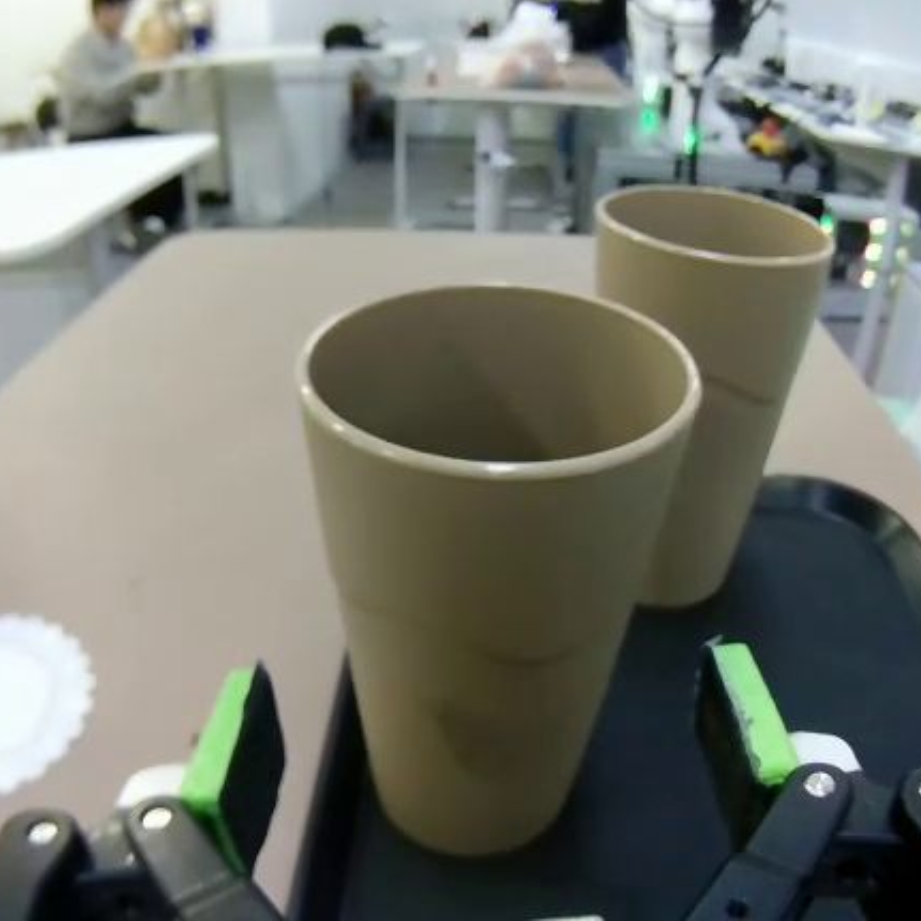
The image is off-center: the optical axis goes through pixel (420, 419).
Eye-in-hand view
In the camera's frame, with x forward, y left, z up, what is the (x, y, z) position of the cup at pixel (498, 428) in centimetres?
(21.7, -2.3, -0.2)
